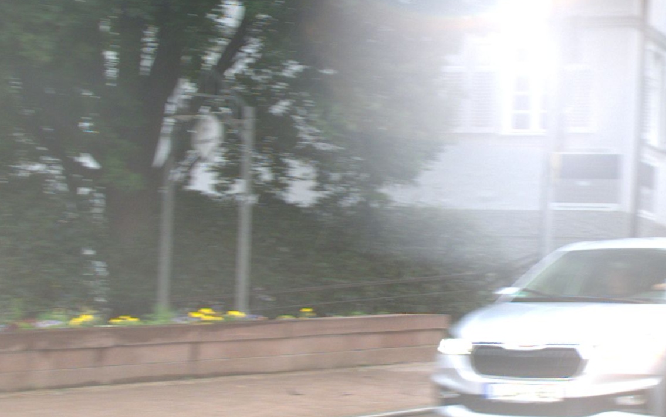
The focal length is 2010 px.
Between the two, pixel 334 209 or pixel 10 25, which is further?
pixel 334 209

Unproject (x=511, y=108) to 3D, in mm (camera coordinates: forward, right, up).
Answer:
(29002, 2577, 1427)

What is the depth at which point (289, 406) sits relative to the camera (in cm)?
1610

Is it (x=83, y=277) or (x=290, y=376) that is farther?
(x=83, y=277)

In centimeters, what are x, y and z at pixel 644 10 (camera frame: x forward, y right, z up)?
(2831, 439, 277)

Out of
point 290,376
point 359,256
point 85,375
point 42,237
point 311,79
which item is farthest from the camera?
point 311,79

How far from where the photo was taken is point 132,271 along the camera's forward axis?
23.0 m

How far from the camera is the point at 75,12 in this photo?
68.5ft

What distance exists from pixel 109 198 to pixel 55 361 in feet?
22.5

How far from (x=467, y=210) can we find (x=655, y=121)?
4.50m

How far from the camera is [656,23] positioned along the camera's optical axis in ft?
93.6

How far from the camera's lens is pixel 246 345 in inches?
710

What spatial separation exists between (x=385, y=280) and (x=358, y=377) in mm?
5815

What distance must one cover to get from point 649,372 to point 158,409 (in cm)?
411

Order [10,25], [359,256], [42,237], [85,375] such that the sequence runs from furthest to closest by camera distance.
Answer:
[359,256]
[42,237]
[10,25]
[85,375]

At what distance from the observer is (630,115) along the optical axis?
28330 millimetres

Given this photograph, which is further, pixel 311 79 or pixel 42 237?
pixel 311 79

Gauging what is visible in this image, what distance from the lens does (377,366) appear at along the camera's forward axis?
63.8 ft

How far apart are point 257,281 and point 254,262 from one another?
2.88 metres

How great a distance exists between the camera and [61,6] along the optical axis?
21006 millimetres

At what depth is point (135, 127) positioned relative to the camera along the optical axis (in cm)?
2306

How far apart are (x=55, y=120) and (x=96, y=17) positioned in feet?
8.39

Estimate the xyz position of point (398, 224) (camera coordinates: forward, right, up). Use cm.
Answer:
(2433, 80, -19)
